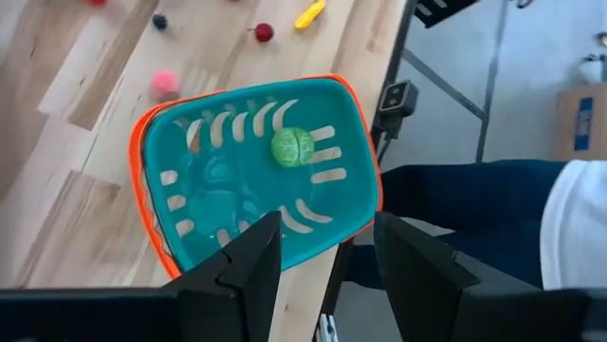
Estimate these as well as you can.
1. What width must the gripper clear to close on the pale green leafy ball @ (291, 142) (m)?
0.05 m
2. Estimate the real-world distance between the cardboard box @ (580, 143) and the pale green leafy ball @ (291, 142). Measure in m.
3.07 m
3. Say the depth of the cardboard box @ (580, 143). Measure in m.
2.45 m
